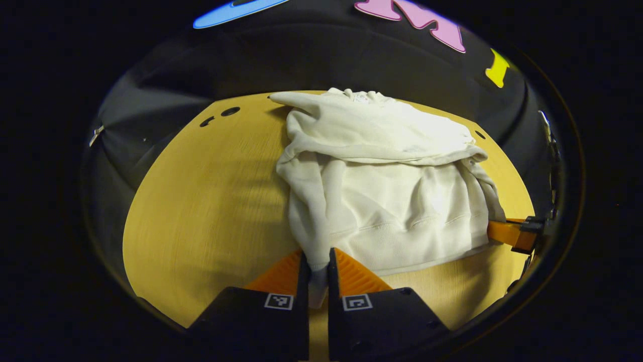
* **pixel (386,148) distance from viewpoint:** 8.1 in
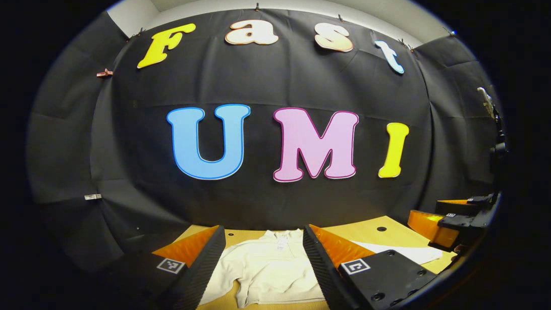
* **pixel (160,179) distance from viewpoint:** 23.0 in
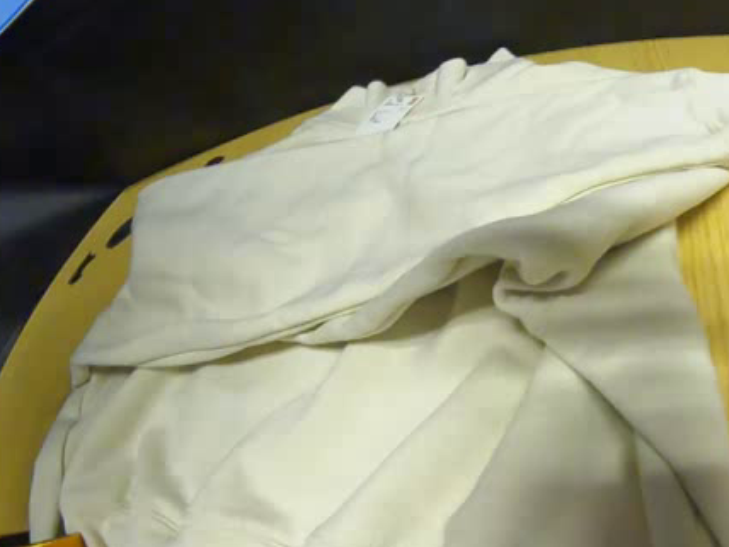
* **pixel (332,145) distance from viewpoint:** 14.3 in
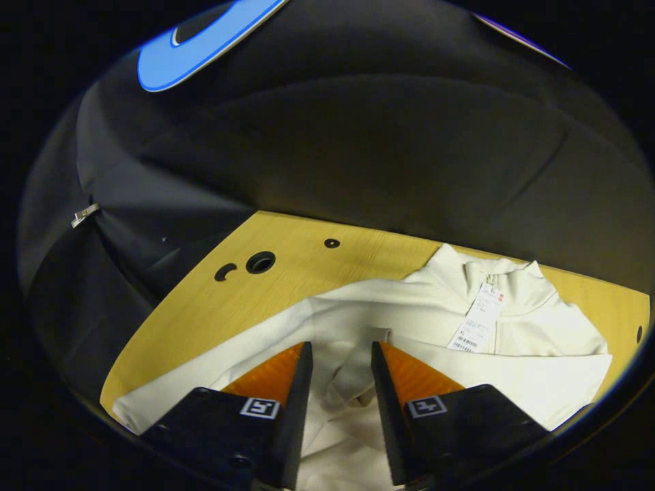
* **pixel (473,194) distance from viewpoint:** 7.3 in
